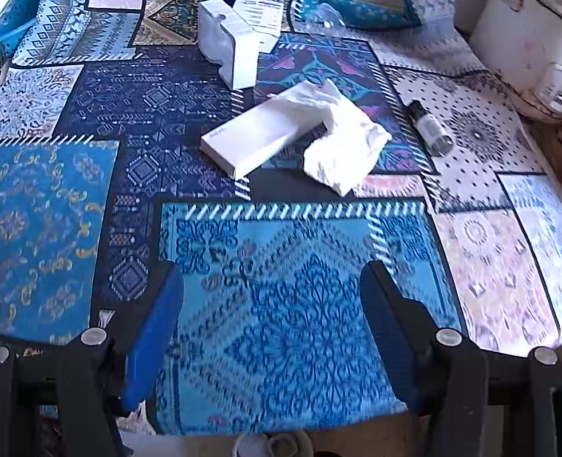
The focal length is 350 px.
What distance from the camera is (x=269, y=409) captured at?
0.21 meters

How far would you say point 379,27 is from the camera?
18.91 inches

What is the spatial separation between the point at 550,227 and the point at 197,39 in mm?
510

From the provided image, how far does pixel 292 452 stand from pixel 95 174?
74.9 cm

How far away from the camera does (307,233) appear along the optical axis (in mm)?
283

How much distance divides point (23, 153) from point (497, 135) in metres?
0.57

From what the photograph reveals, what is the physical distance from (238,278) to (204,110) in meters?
0.18

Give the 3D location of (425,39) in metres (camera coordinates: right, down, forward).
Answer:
(0.228, -0.283, 0.454)

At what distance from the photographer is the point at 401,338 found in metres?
0.08

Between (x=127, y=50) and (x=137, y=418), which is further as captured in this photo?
(x=127, y=50)

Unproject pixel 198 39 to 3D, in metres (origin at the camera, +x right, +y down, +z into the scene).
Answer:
(-0.103, -0.231, 0.383)

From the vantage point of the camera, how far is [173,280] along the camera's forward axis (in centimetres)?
10.6

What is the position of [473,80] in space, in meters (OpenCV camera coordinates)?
(0.304, -0.220, 0.454)

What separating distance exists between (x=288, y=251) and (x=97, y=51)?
351 millimetres

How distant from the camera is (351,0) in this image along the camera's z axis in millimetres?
450

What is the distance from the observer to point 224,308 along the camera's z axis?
0.791ft

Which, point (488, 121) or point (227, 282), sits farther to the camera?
point (488, 121)

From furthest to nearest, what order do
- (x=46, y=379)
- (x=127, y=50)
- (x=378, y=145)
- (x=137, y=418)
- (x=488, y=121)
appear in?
(x=488, y=121), (x=127, y=50), (x=378, y=145), (x=137, y=418), (x=46, y=379)

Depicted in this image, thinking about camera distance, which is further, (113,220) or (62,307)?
(113,220)

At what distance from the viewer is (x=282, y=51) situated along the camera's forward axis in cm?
41.5

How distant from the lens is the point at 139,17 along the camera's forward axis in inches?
16.43

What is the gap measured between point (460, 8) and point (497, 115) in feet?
0.75

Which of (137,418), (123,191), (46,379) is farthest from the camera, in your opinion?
(123,191)
